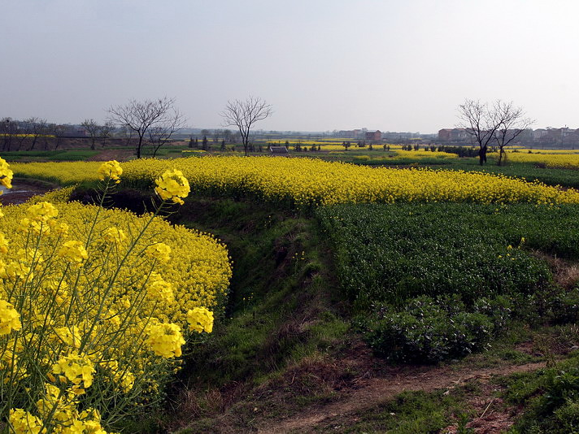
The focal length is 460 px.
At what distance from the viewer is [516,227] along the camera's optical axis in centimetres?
900

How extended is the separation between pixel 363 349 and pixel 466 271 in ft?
7.83

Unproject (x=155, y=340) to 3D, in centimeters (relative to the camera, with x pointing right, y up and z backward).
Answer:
(-69, -64, -235)

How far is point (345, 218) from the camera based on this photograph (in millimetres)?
10392

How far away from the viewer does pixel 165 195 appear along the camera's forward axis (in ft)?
8.65

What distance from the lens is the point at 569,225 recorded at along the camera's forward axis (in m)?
8.98

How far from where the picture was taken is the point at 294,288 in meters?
8.41

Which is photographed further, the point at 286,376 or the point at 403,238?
the point at 403,238

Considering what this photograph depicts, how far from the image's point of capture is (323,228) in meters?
10.4

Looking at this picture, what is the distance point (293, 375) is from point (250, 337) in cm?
182

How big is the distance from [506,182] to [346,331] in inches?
424

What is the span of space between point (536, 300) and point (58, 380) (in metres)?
6.00

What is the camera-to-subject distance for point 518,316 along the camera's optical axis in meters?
6.11

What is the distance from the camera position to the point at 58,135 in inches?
2421

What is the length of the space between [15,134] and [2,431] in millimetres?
59952

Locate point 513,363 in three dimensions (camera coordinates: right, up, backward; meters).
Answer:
(2.40, -1.57, -4.94)

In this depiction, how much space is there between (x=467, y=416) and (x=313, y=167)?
1541 centimetres

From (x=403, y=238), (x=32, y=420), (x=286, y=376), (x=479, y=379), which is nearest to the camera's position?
(x=32, y=420)

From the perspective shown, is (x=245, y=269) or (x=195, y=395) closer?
(x=195, y=395)

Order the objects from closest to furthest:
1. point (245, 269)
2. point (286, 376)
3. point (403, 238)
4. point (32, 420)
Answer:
point (32, 420) → point (286, 376) → point (403, 238) → point (245, 269)

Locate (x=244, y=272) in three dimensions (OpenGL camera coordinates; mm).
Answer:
(-1070, -1318, -10751)

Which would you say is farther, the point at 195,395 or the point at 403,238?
the point at 403,238

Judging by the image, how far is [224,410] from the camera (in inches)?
205
